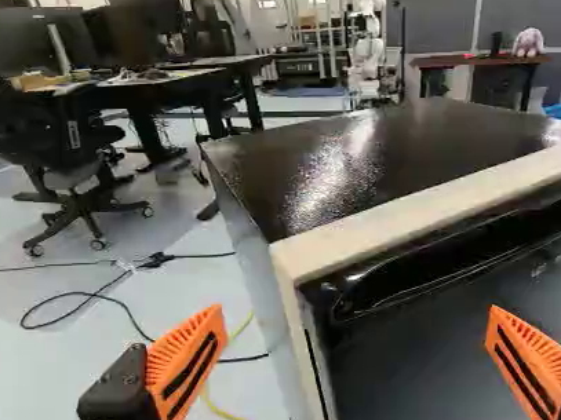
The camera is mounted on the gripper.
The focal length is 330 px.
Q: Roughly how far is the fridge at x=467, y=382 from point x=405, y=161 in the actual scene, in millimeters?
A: The distance is about 240 millimeters.
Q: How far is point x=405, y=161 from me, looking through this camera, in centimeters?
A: 34.7 centimeters from the camera.
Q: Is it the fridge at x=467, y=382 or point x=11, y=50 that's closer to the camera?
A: That would be the fridge at x=467, y=382.
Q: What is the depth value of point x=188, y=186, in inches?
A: I'd say 108.8 inches.
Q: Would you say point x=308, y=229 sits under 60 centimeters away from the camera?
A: Yes.
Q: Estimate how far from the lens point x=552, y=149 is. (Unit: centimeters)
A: The depth is 31.5 centimeters.
